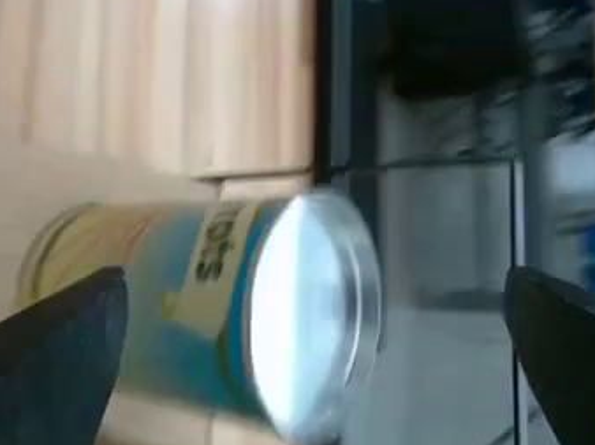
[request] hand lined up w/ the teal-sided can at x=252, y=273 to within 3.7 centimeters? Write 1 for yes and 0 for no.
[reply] 1
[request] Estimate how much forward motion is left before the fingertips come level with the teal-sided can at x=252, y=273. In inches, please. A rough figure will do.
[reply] 1 inch.
